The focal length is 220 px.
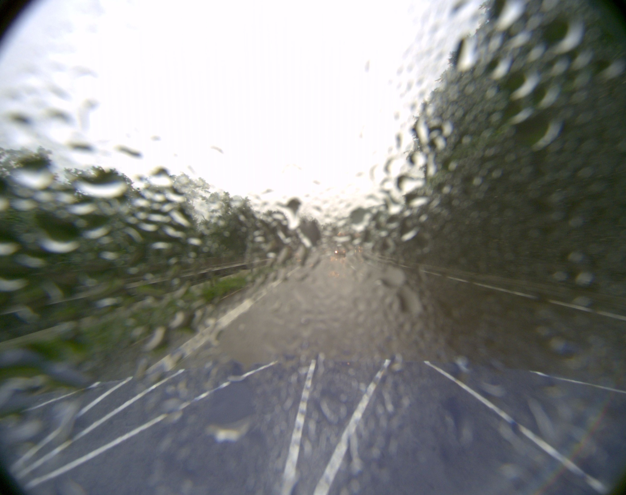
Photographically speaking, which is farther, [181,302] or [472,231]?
[472,231]

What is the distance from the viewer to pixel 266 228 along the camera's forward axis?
182 ft

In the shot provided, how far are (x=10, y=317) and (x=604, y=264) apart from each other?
16.7 metres

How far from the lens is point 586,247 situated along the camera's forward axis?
6476 millimetres

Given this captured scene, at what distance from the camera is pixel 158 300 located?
4.73m

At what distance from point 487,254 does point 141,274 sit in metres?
18.9

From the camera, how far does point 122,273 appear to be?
12.1 m

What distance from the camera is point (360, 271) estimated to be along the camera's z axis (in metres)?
14.6

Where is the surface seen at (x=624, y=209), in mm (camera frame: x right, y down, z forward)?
(8252, -1083, 5854)

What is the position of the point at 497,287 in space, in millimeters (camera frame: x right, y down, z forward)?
(7016, 1421, 8406)

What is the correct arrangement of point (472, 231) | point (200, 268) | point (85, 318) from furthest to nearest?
point (200, 268)
point (472, 231)
point (85, 318)

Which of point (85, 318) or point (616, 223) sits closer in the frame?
point (85, 318)

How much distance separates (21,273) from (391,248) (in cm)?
2915

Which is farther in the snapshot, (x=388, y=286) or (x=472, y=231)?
(x=472, y=231)

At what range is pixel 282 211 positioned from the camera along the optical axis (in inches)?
2831

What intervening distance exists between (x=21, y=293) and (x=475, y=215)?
20.3 metres

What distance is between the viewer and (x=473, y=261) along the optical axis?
11146mm

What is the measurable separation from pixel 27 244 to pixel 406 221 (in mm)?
27353

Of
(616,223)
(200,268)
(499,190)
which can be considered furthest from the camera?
(200,268)

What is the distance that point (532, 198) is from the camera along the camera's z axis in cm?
869

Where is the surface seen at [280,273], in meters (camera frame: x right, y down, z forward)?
(-2.15, 1.48, 13.90)

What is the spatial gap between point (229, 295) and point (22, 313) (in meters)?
6.22

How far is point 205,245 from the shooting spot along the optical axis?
27668mm
